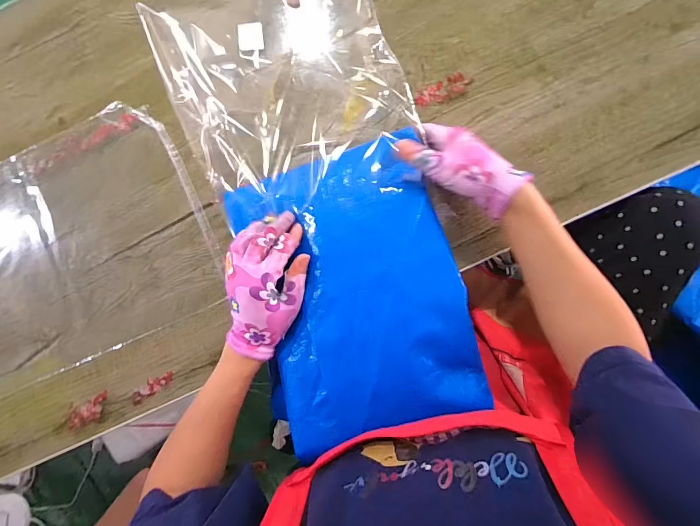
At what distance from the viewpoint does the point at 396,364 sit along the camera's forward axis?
367 mm

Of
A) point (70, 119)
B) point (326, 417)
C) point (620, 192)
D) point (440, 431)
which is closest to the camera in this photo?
point (440, 431)

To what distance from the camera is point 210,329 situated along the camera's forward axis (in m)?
0.488

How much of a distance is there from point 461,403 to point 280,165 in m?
0.322

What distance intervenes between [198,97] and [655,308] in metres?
0.602

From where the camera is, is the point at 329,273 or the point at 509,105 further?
the point at 509,105

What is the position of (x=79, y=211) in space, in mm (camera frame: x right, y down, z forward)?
(-377, -71, 503)

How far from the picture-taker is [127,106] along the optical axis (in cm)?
48.6

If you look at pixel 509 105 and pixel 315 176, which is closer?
pixel 315 176

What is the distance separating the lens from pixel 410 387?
367 mm

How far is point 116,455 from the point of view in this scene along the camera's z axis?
0.929 meters

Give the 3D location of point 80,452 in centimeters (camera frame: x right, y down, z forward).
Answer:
(-76.4, 53.7, 102.4)

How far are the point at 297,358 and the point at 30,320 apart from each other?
1.351ft

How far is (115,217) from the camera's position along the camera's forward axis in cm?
49.7

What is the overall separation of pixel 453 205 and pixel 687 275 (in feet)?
0.902

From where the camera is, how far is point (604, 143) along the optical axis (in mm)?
441

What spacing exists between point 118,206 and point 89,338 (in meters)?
0.191

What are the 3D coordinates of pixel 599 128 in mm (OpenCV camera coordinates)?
(305, -164, 442)

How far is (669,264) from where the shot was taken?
40.8cm

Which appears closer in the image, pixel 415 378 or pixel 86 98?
pixel 415 378

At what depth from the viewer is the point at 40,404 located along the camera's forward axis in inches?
19.93

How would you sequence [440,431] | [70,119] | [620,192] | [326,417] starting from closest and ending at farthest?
1. [440,431]
2. [326,417]
3. [620,192]
4. [70,119]

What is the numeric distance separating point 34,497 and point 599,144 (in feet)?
4.974
